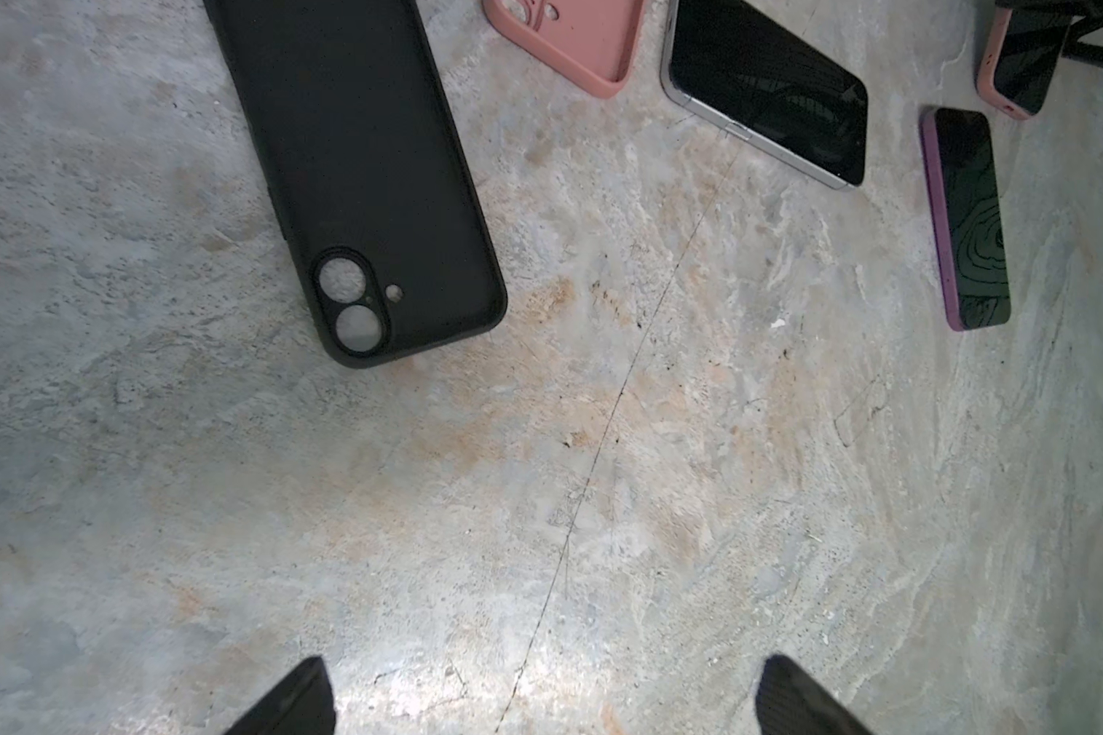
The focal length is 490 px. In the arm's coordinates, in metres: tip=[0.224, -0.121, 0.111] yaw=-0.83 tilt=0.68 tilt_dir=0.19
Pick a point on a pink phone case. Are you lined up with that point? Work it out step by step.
Pink phone case: at (574, 12)
Spot straight below the gripper: (430, 565)
Gap right in the picture ≈ 0.062 m
Gap up in the picture ≈ 0.235 m
Picture right, in the arm's axes = (cos(yaw), sin(yaw)) = (cos(-0.83), sin(-0.83)) = (0.675, -0.738)
Picture up, in the arm's axes = (-sin(yaw), cos(yaw)) = (0.738, 0.675)
Move = gap right × picture right + gap up × picture up = 0.062 × (0.675, -0.738) + 0.235 × (0.738, 0.675) = (0.215, 0.113) m
New position = tip + move = (0.224, -0.121) + (0.215, 0.113) = (0.439, -0.008) m
Distance to move = √(0.215² + 0.113²) = 0.243 m
Lined up (within 0.02 m)? 0.243 ≥ 0.02, so no
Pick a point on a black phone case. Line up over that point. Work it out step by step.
Black phone case: at (317, 20)
Spot straight below the gripper: (430, 565)
Gap right in the picture ≈ -0.048 m
Gap up in the picture ≈ 0.193 m
Picture right, in the arm's axes = (cos(yaw), sin(yaw)) = (cos(-0.83), sin(-0.83)) = (0.675, -0.738)
Picture up, in the arm's axes = (-sin(yaw), cos(yaw)) = (0.738, 0.675)
Move = gap right × picture right + gap up × picture up = -0.048 × (0.675, -0.738) + 0.193 × (0.738, 0.675) = (0.110, 0.166) m
New position = tip + move = (0.224, -0.121) + (0.110, 0.166) = (0.334, 0.045) m
Distance to move = √(0.110² + 0.166²) = 0.199 m
Lined up before moving (within 0.02 m)? 0.199 ≥ 0.02, so no
